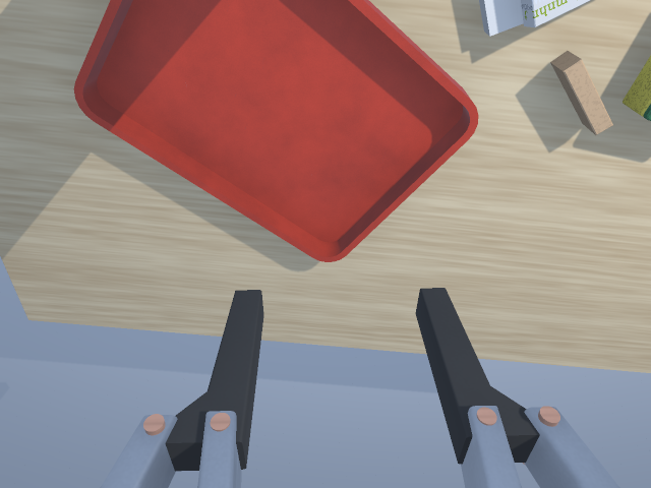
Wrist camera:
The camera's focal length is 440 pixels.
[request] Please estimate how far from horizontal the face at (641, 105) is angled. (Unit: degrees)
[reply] 89
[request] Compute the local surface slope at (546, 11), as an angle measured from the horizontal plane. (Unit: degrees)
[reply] 17
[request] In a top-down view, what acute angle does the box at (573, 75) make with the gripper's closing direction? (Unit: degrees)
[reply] 49
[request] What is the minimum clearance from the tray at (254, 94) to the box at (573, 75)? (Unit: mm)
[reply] 63
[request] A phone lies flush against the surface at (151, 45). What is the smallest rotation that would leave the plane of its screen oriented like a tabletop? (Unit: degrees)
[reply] 0
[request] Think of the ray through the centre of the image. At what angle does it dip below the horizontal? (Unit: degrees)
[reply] 53
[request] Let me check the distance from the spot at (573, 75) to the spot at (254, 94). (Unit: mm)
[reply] 239
